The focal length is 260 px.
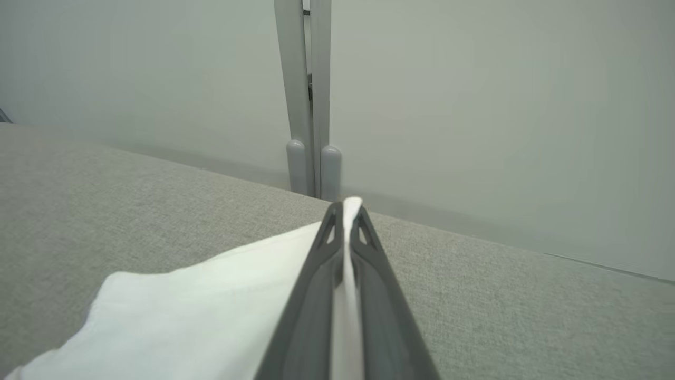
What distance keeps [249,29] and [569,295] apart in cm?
49.0

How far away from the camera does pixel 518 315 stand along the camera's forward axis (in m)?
0.170

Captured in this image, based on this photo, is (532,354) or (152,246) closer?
(532,354)

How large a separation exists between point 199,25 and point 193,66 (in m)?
0.076

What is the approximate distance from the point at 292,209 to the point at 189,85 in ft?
1.319

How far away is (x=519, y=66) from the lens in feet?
1.078

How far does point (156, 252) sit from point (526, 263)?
11.36 inches

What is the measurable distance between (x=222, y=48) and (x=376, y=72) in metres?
0.257

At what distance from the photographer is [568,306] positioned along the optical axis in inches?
6.98

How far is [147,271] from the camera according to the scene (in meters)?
0.173

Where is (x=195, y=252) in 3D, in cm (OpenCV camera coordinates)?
(-10.3, 4.7, 19.0)

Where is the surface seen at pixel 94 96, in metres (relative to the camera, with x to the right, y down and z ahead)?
(-0.545, -0.207, 0.565)

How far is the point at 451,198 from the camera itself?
49.3cm

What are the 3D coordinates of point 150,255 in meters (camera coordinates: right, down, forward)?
(-0.134, 0.049, 0.185)

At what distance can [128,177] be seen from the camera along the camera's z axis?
258mm

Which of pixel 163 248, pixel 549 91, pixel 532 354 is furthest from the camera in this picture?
pixel 549 91

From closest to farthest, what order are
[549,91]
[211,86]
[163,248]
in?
[163,248] < [549,91] < [211,86]

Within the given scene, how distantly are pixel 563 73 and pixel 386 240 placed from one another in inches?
12.86

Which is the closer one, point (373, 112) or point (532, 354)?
point (532, 354)

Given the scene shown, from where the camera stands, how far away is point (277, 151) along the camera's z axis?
21.17 inches

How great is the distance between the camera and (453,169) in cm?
45.4

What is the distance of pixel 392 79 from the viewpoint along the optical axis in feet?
1.270

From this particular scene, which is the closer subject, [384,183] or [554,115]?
[554,115]
